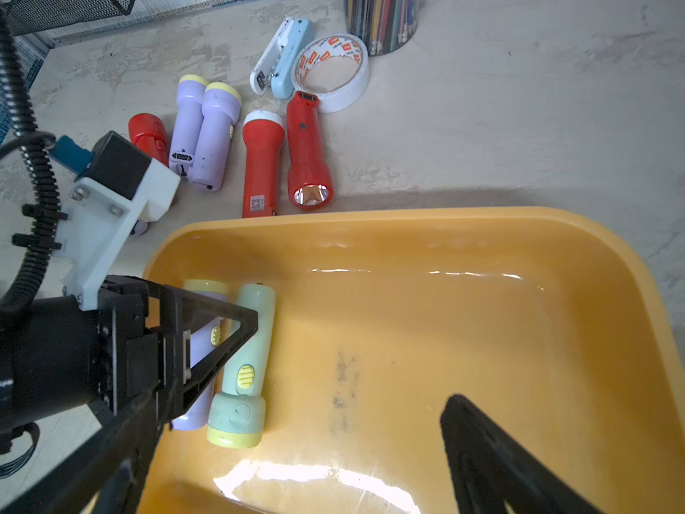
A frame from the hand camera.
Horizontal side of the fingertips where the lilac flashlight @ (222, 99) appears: left
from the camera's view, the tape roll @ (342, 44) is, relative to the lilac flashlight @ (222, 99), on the right.
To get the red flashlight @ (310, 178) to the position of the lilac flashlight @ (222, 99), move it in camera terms 104 millimeters to the left, 104 millimeters up and 69 millimeters forward.
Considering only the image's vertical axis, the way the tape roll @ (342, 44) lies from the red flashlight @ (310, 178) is up.
